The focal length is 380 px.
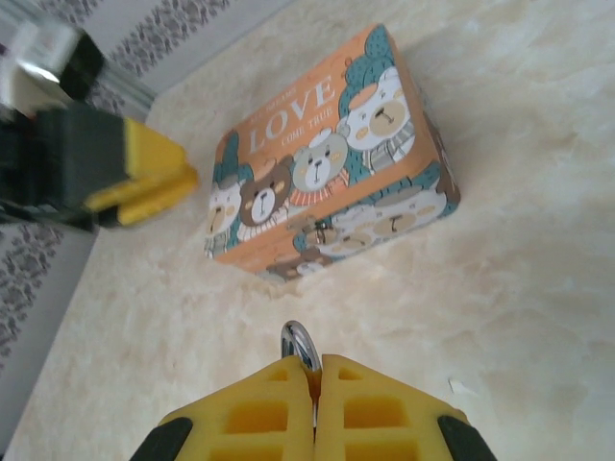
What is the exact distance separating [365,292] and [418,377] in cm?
6.8

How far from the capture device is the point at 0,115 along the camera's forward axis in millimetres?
200

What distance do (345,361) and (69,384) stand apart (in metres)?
0.578

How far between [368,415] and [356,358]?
0.604ft

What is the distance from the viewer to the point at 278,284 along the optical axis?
1.070 feet

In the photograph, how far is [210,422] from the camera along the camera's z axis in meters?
0.062

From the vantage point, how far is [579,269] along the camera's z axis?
18.8cm

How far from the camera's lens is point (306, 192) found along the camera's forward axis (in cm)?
23.4

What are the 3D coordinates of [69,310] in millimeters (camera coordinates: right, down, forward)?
(-402, 128, 632)

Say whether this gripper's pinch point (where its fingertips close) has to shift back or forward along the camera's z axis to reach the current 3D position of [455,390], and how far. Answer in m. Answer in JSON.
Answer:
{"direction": "forward", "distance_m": 0.110}

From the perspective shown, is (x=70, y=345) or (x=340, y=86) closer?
(x=340, y=86)

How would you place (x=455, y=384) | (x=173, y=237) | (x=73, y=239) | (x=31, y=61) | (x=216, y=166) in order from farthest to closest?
1. (x=73, y=239)
2. (x=173, y=237)
3. (x=216, y=166)
4. (x=31, y=61)
5. (x=455, y=384)

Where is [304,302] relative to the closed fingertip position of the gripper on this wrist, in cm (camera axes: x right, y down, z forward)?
(-0.3, 1.8, 20.6)

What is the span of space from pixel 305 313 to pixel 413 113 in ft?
0.541

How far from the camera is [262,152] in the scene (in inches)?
11.31

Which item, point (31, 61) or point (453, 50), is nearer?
point (31, 61)

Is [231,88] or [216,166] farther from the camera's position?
[231,88]

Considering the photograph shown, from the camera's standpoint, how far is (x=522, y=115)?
0.241 m

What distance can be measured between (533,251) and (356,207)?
0.101 m

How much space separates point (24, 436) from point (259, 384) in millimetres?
671

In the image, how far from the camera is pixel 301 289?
30.6cm

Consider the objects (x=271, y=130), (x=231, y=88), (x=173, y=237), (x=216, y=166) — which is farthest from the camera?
(x=231, y=88)

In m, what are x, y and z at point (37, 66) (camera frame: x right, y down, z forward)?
(-0.165, -0.102, 0.228)

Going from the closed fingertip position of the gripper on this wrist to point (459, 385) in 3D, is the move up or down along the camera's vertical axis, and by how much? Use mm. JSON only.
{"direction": "down", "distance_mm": 46}

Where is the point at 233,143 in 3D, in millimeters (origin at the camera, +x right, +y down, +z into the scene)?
(-64, -78, 325)

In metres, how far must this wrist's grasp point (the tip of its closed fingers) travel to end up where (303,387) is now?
0.020

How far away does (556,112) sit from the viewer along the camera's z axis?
22.7cm
